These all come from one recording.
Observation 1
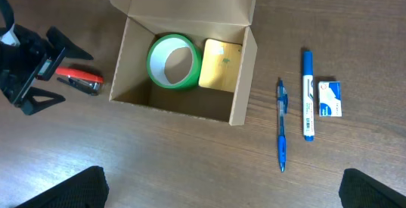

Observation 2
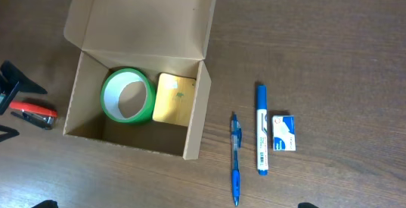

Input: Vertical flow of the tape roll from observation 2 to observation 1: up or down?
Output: Up
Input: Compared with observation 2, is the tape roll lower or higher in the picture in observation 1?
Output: Higher
